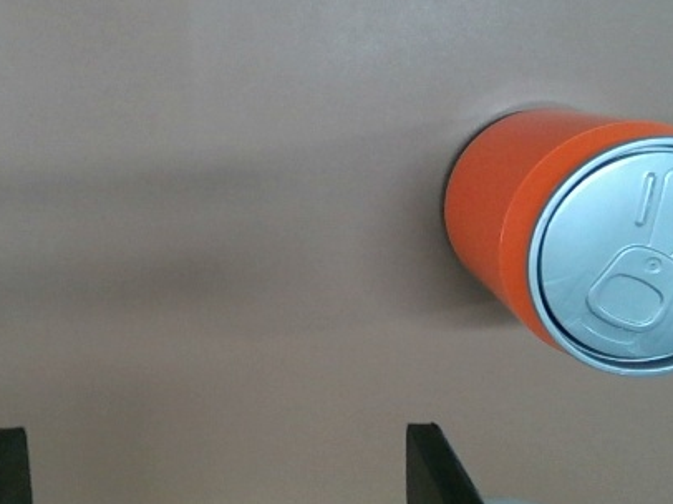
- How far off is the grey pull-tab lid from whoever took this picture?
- Approx. 425 mm.
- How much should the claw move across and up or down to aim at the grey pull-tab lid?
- Right 278 mm; up 1 mm.
